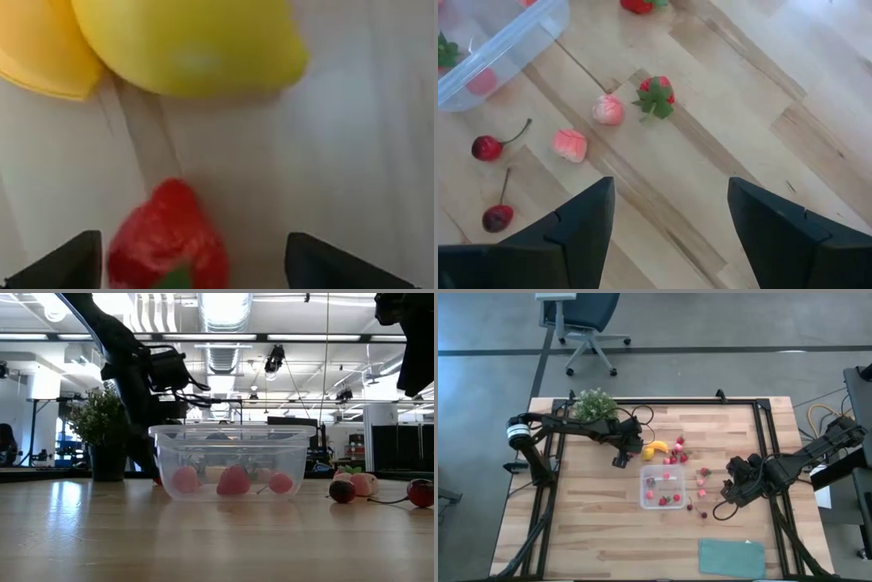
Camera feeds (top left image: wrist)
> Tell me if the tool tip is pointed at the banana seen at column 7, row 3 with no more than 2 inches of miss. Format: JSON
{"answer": false}
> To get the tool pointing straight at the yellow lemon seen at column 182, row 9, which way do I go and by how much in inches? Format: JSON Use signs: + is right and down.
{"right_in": -0.2, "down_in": -2.2}
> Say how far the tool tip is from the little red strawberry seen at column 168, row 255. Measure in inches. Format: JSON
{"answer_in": 0.3}
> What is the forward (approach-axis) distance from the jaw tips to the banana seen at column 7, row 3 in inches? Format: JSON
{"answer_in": 0.6}
